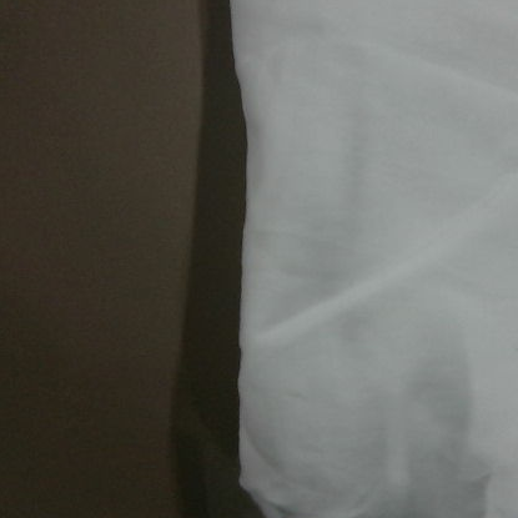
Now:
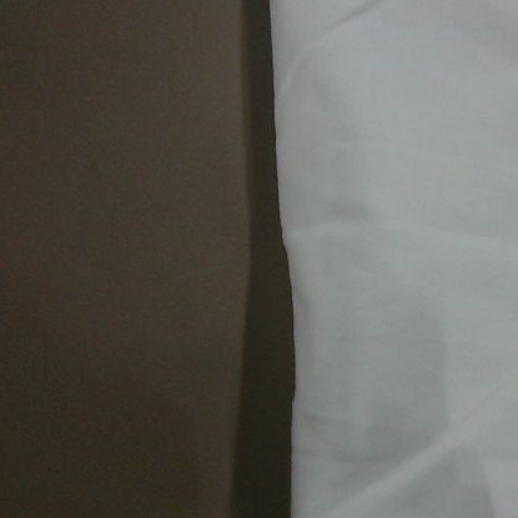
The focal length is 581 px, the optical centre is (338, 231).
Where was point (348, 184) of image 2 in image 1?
[305, 1]
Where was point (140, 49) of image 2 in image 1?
out of view
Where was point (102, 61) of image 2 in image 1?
out of view
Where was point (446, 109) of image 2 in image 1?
out of view
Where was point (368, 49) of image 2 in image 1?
out of view
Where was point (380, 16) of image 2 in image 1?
out of view
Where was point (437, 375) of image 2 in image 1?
[394, 203]
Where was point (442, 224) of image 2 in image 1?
[404, 51]
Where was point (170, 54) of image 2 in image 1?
out of view
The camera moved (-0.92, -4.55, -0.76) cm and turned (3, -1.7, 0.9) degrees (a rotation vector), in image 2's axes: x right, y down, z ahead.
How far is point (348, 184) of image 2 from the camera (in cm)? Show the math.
Match in image 1: (305, 1)
Lens distortion: small
Corrected for the turn = (305, 1) rotated by (-3, 1.7, -0.9) degrees = (319, 36)
Shift in y = 36 - 184 = -148 px
Pixels from centre = 36 - 231 = -195 px
Depth = (focal length * move down - pixels from centre * move ahead) / shift = (581 * (-4.55) - (-195) * (-0.76)) / (-148) = (-2643.55 - 148.2) / (-148) = -2791.75 / (-148) = 18.9 cm
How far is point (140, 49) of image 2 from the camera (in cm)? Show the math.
Match in image 1: out of view, so can't triangulate
Depth by eye ≈ 18.3 cm
